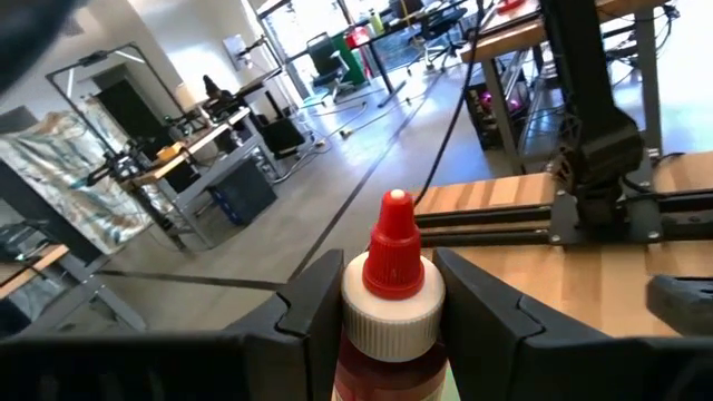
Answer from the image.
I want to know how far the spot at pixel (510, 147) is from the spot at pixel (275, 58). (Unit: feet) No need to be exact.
11
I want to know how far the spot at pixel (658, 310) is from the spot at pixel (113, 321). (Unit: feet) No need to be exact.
11
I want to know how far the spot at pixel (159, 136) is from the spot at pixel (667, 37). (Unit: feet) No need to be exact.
14
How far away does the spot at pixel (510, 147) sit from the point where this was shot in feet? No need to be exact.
6
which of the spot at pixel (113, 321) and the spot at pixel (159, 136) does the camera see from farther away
spot at pixel (159, 136)
